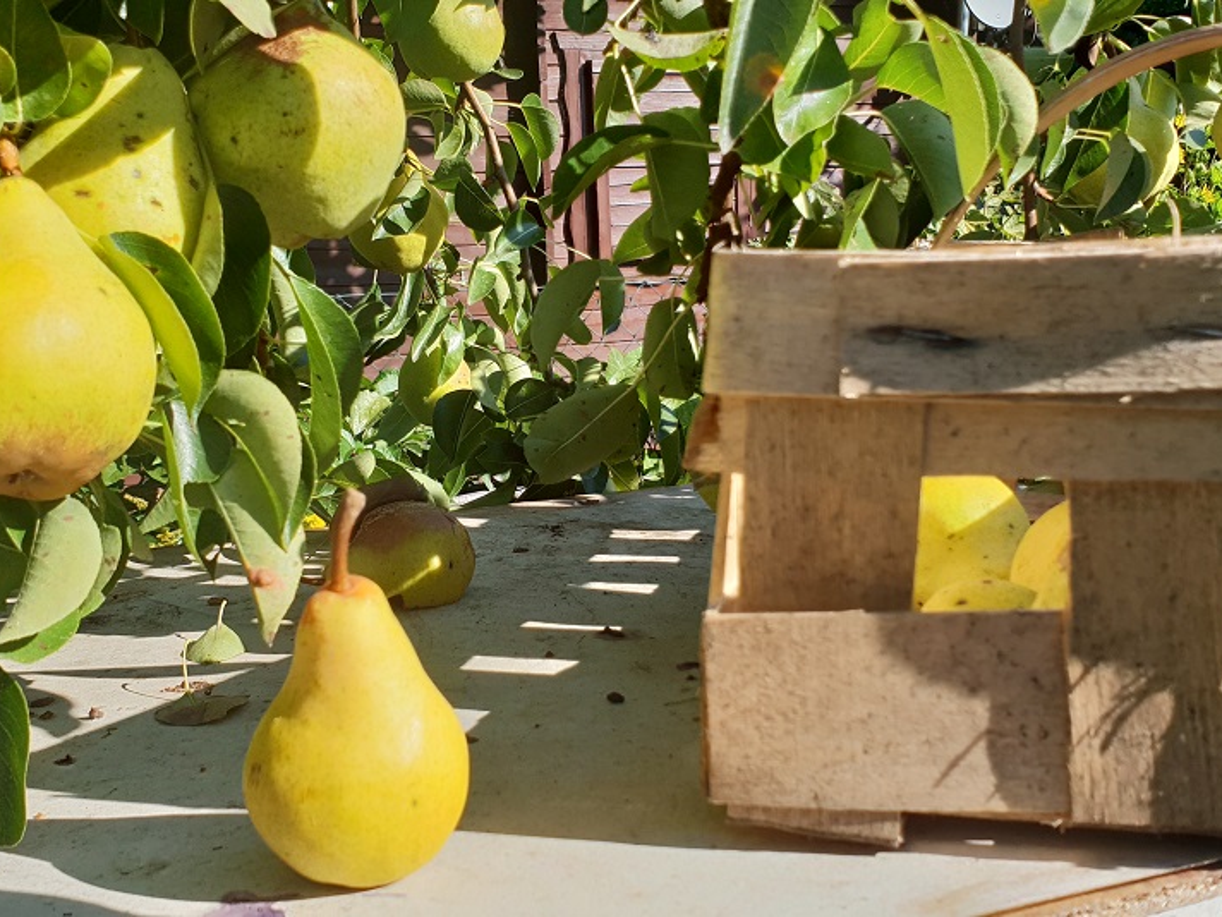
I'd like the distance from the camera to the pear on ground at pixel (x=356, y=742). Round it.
67 centimetres
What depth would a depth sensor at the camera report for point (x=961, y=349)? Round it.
66 centimetres
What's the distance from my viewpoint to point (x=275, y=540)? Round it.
67 centimetres
